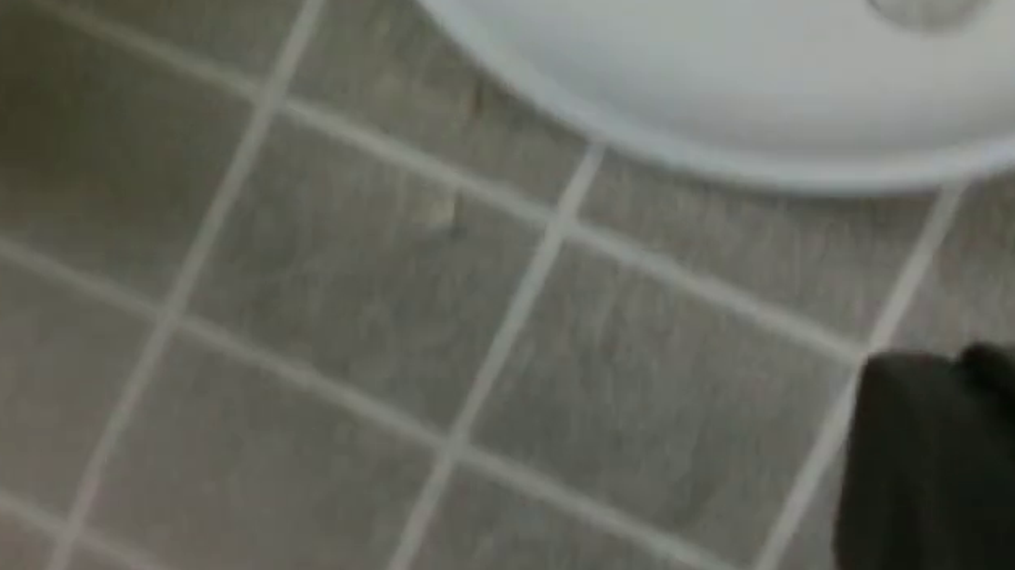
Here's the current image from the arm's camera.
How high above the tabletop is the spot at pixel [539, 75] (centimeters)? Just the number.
2.7

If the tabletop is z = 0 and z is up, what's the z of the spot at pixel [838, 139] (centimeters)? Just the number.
2.8

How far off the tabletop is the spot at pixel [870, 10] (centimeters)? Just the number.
3.0

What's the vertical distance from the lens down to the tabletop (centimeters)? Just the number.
21.7

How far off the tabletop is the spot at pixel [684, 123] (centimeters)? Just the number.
2.8

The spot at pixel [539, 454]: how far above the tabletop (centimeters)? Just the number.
0.0

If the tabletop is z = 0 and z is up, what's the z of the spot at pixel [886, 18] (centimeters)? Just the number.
3.1

